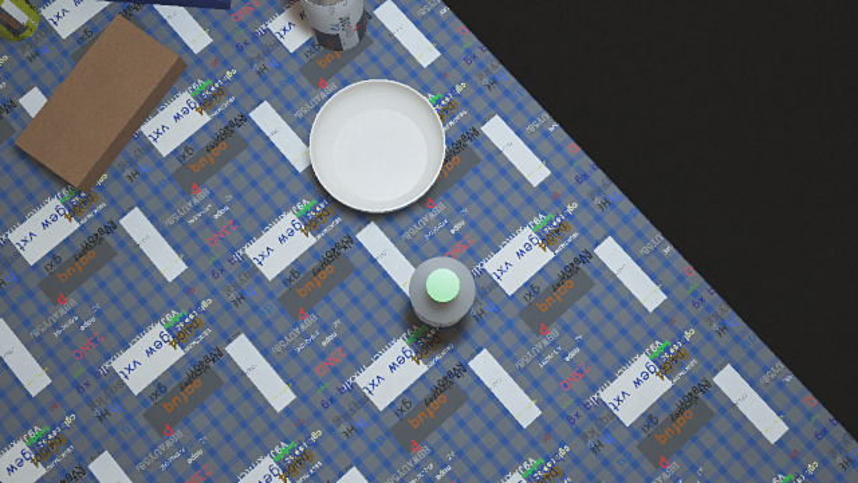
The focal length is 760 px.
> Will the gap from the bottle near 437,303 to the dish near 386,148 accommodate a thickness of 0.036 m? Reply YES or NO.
YES.
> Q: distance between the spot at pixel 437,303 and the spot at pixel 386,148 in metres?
0.227 m.
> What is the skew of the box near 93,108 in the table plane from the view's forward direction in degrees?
34°.
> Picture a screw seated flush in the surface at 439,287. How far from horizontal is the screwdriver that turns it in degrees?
90°.
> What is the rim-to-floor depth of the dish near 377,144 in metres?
0.040 m.
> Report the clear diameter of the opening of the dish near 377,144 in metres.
0.143 m.
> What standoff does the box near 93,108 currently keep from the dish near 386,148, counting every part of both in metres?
0.171 m.
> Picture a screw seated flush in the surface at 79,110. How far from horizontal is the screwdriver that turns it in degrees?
90°.
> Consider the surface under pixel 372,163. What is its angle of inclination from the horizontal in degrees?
0°.
